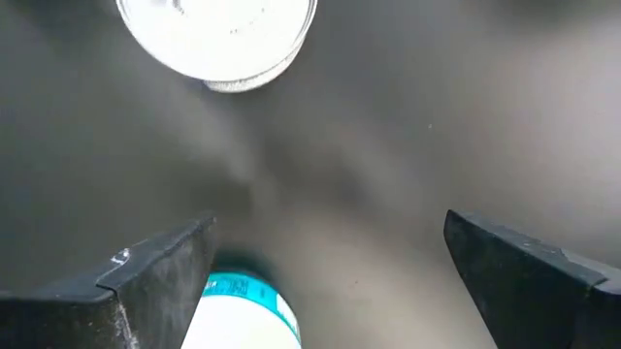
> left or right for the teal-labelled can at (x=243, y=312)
Left.
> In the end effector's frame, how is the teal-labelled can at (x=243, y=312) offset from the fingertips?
41 millimetres left, then 51 millimetres down, then 14 millimetres forward.
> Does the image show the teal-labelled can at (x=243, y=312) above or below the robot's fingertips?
Below.
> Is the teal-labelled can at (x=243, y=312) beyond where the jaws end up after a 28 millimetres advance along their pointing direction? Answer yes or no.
No.
